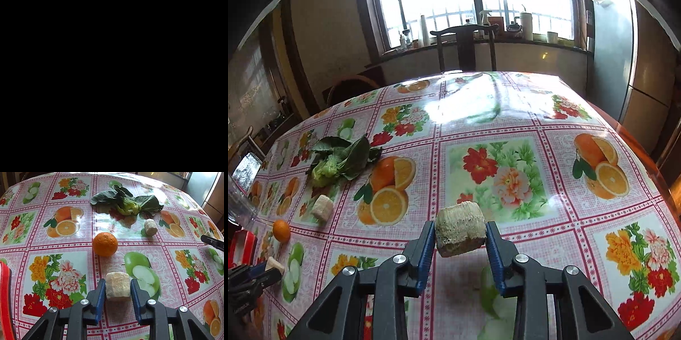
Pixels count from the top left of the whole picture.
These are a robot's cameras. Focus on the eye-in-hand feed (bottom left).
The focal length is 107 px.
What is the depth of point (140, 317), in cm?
6.5
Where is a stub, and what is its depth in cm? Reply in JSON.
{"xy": [117, 286], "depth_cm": 10.7}
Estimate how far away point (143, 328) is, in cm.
10.2
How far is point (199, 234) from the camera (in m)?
0.25
